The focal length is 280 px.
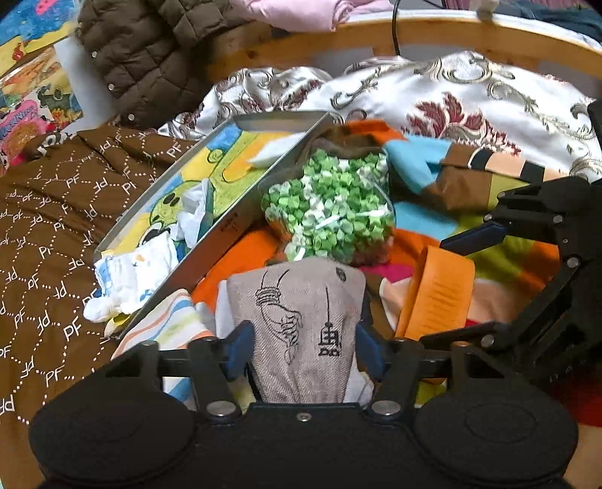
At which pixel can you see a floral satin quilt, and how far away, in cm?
[470, 98], 28.6 cm

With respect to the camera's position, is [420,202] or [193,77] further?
[193,77]

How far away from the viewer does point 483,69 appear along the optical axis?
264mm

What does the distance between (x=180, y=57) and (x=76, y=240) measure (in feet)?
1.78

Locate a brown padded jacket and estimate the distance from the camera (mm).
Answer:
[143,56], 542 mm

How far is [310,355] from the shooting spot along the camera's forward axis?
15.5 centimetres

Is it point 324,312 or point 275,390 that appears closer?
point 275,390

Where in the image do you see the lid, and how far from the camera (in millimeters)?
[436,296], 169 millimeters

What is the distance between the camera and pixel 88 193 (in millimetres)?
414

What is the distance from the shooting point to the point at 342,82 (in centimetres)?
37.5

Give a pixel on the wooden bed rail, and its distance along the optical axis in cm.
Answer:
[414,34], 34.3 cm

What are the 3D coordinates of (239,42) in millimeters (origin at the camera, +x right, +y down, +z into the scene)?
(-163, -539, 530)

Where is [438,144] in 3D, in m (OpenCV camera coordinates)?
(0.165, -0.143, 0.301)

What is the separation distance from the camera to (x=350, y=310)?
0.19m

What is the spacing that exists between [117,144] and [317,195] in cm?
51.5

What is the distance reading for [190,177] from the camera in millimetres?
442

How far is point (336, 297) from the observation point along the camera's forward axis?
18.3 centimetres

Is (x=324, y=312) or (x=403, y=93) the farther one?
(x=403, y=93)

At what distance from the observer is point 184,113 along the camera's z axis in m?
0.66

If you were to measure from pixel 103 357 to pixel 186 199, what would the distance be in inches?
8.00

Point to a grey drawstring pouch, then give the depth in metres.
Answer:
(301,320), 0.170 metres

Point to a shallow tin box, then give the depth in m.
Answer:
(225, 225), 0.274 m

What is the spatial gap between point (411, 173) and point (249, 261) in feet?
0.62
